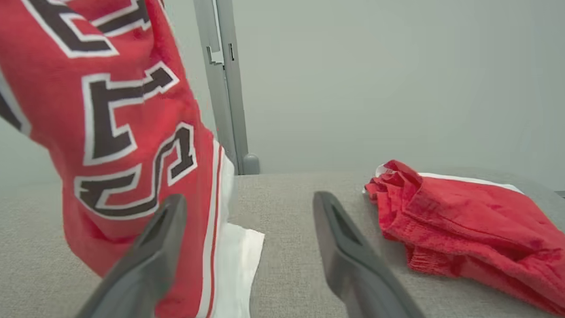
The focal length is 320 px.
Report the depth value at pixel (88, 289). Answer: Its depth is about 25.6 centimeters.
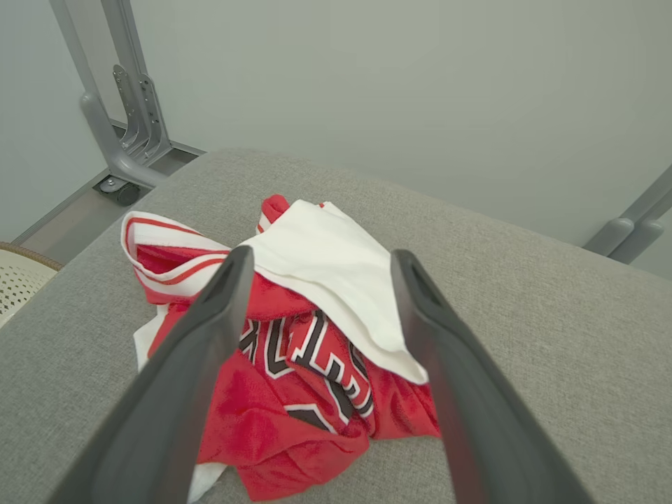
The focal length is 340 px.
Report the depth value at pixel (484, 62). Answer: Its depth is about 47.3 centimeters.
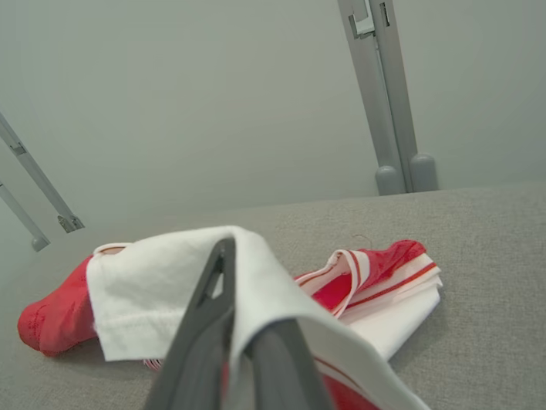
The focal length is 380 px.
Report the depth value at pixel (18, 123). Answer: Its depth is about 95.1 centimeters.
